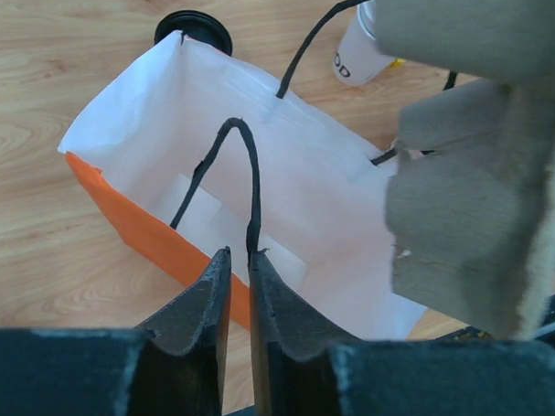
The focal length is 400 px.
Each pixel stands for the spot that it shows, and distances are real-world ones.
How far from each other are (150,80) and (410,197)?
0.185 meters

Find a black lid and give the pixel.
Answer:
(193,27)

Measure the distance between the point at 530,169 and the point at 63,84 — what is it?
52.3 cm

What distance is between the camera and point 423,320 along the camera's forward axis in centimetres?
53.4

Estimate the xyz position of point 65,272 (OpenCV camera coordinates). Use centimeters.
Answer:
(-24.0, 7.3, 42.5)

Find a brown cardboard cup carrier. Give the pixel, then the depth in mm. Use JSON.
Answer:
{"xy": [471, 218], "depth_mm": 117}

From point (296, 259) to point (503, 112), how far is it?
0.384 m

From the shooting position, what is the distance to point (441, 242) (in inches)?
5.02

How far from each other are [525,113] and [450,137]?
0.113 ft

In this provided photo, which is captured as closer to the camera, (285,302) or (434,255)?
(285,302)

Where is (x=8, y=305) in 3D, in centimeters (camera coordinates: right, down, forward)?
(-29.1, 10.6, 40.1)

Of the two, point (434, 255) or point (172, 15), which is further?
point (172, 15)

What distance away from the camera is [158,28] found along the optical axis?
0.449 m

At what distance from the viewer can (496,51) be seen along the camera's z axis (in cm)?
8.0

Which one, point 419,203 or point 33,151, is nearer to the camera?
point 419,203

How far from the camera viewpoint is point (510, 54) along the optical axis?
3.13 inches

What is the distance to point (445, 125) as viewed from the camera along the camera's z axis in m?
0.130

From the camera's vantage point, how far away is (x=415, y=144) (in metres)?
0.140

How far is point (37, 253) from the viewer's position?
1.383 feet
